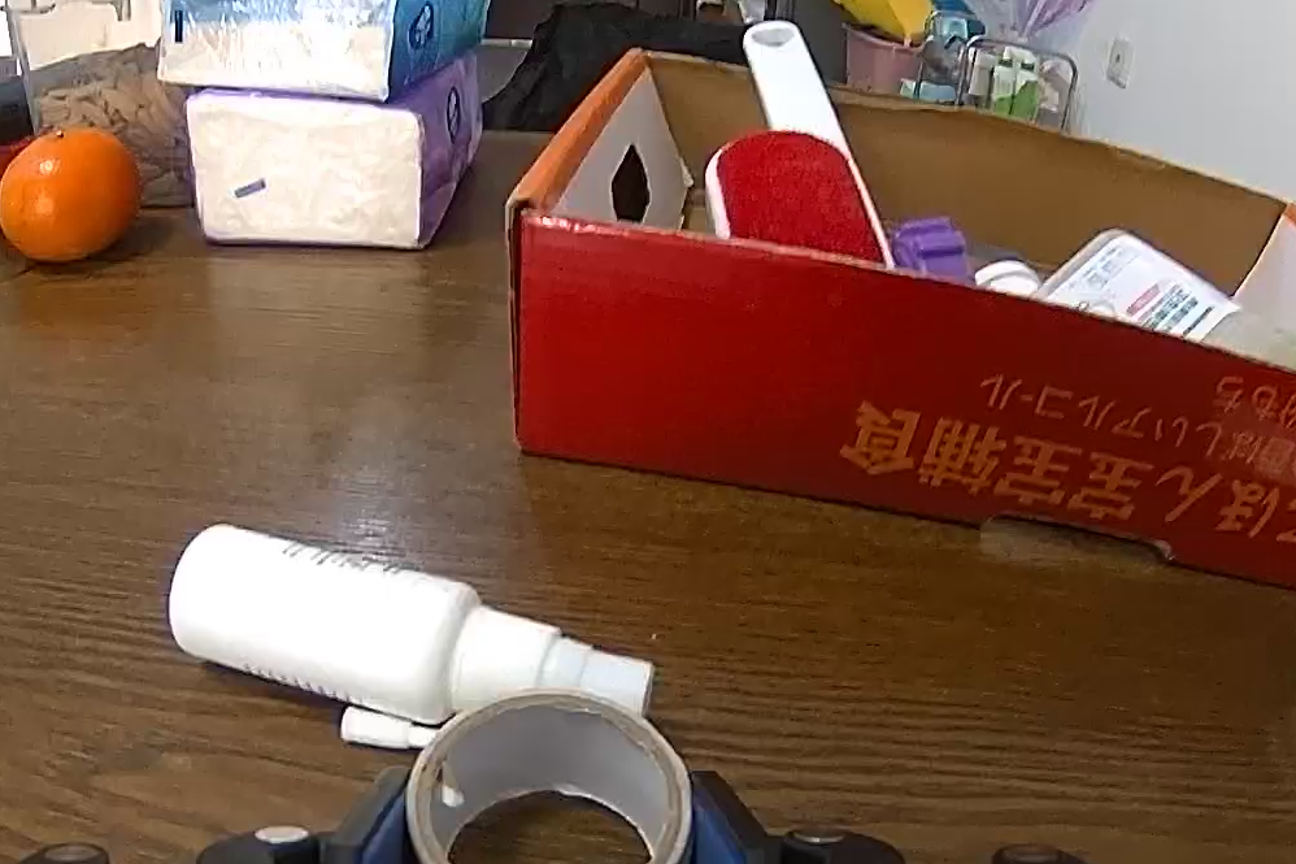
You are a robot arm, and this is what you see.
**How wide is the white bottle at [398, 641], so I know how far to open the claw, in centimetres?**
2.7 cm

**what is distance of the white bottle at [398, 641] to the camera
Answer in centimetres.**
It's 17.5 cm away.

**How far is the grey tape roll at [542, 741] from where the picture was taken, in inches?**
Looks like 6.1 in.

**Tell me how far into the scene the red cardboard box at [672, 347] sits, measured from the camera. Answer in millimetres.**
The camera is 230 mm from the red cardboard box at [672, 347].

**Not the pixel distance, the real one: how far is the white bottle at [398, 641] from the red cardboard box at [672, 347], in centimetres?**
About 10.3 cm apart.

